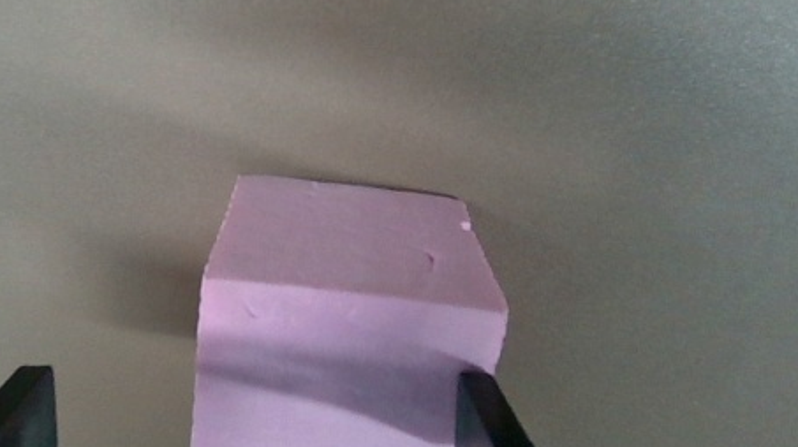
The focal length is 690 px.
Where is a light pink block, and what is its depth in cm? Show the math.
Position in the image: (351, 298)
Opposite edges: (198, 331), (492, 368)
Span in pixels = sqrt((492 - 198)^2 + (368 - 331)^2) = 296 px
Physical span ≈ 6.3 cm
Depth = focal length * physical span / span in pixels = 690 * 6.3 / 296 = 14.7 cm
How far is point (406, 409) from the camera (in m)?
0.15
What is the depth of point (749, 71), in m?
0.17
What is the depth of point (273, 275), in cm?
14.6
